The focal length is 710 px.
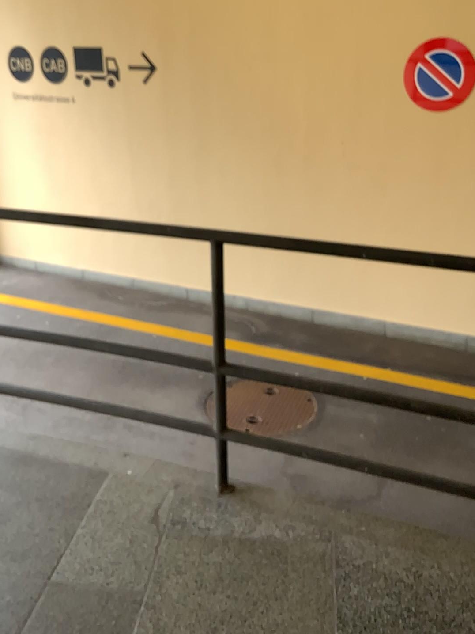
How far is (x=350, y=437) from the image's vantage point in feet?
14.3

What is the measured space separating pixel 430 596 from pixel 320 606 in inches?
12.2

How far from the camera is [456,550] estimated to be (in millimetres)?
2196

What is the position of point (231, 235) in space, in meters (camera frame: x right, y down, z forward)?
(-0.02, -0.24, 2.13)

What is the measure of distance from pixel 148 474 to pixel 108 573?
1.65 ft

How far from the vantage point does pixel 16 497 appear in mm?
2455

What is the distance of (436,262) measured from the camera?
1909 mm

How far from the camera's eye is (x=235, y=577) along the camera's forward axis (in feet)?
6.96

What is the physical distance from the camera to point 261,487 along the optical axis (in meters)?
2.63

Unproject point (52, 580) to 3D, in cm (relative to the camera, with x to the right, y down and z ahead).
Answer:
(-54, 76, 212)

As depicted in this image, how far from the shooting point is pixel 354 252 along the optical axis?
1.96 m

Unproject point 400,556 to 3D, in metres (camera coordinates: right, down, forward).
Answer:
(0.49, 0.71, 2.17)

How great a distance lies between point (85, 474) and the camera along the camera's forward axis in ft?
8.46

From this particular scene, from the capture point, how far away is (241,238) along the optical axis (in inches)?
85.1

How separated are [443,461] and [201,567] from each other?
2.41 meters
